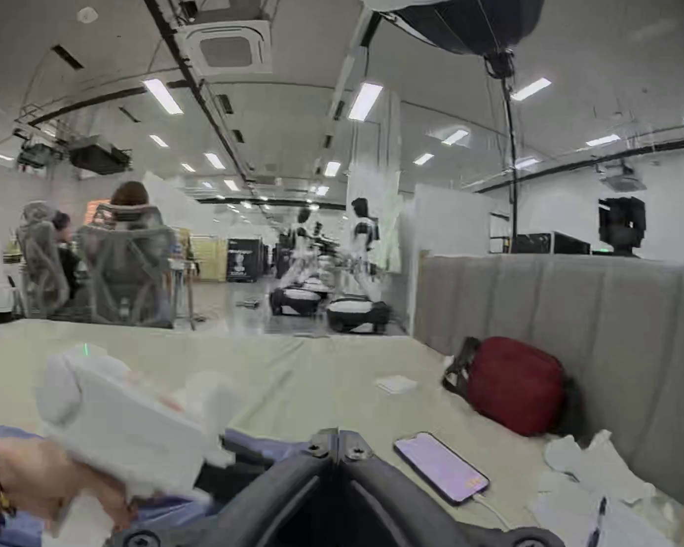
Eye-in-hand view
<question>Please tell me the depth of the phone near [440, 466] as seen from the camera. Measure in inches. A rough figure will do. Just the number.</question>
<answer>13</answer>
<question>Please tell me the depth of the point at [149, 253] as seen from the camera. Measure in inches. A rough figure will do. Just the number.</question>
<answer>45</answer>
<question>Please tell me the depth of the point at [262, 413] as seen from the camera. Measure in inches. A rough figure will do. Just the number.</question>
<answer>18</answer>
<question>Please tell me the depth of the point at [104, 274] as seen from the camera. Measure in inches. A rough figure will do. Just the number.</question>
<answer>42</answer>
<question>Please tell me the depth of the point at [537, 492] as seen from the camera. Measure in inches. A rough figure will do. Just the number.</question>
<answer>10</answer>
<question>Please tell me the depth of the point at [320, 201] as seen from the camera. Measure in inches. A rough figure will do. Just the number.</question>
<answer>309</answer>
